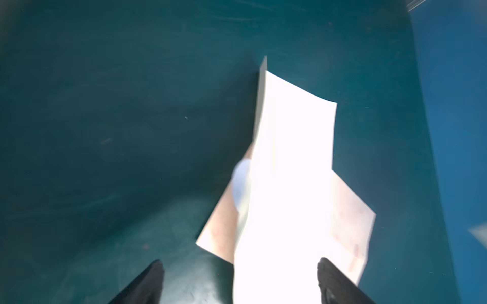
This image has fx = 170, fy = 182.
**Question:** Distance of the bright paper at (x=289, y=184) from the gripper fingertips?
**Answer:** roughly 10 cm

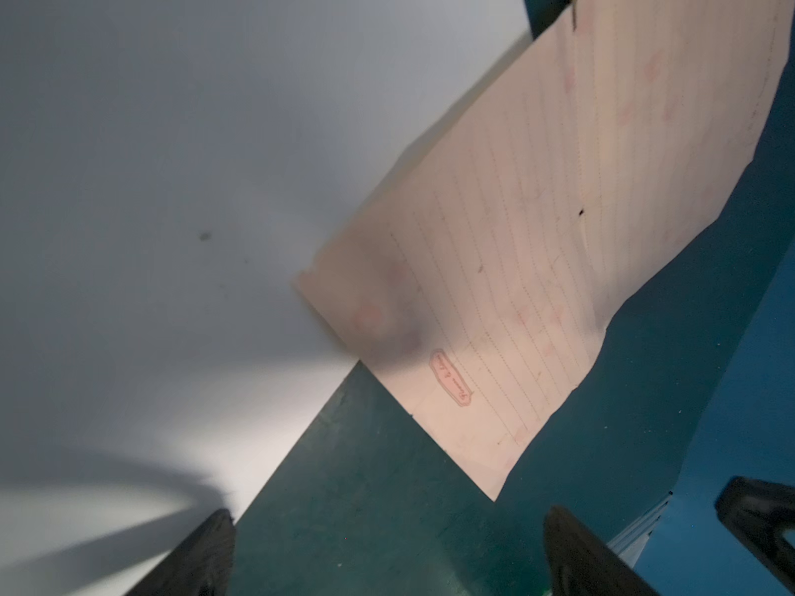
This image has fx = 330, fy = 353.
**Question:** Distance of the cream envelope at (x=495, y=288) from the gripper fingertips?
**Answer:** roughly 8 cm

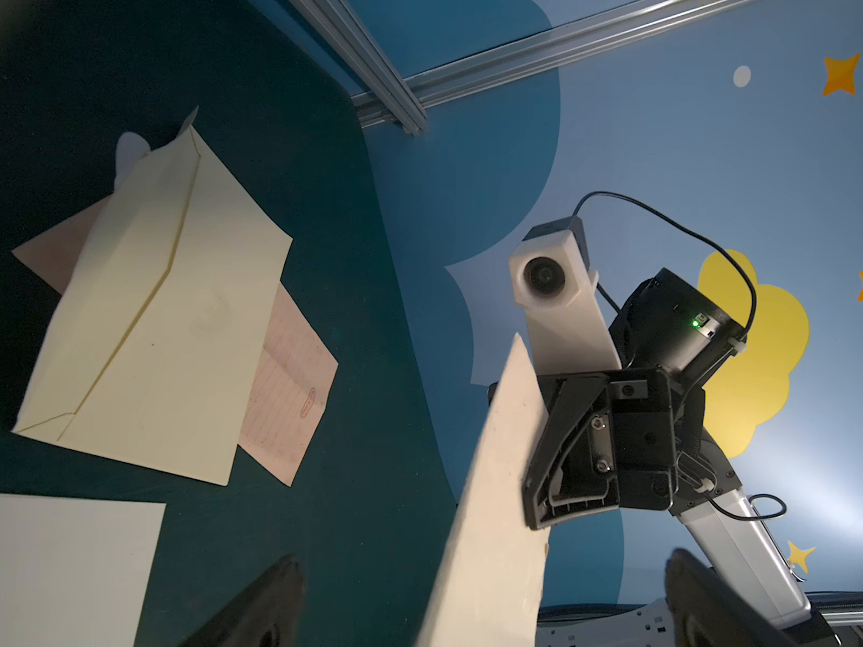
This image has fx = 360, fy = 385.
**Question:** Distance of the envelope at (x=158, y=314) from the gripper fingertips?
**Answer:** roughly 24 cm

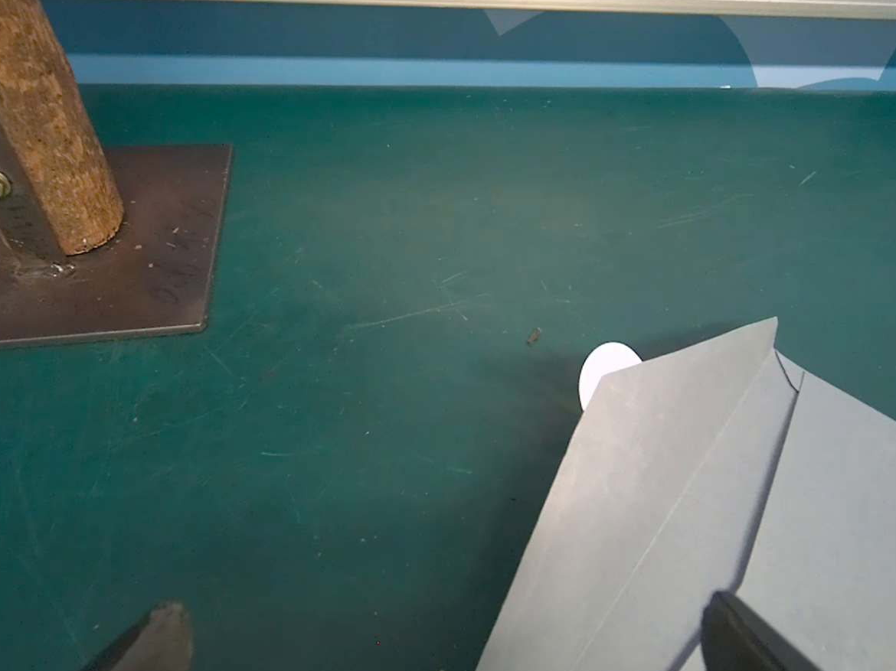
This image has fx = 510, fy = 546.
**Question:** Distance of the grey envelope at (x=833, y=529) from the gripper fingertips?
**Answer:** roughly 16 cm

